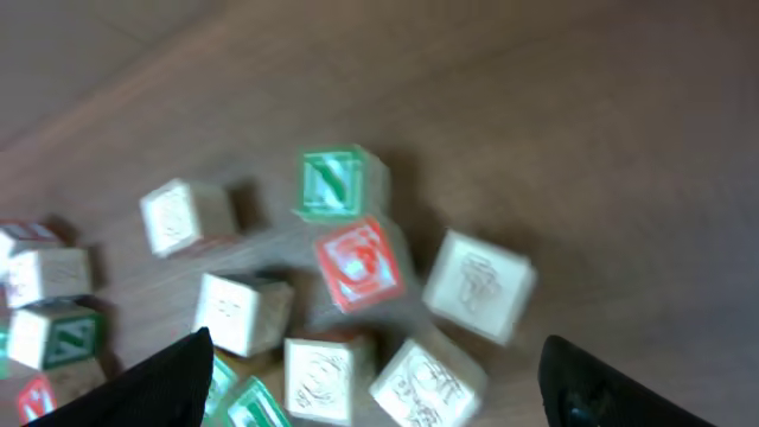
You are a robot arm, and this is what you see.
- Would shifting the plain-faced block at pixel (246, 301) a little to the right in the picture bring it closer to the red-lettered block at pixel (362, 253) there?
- yes
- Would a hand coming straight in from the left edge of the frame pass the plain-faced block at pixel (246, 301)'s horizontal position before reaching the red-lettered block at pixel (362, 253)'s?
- yes
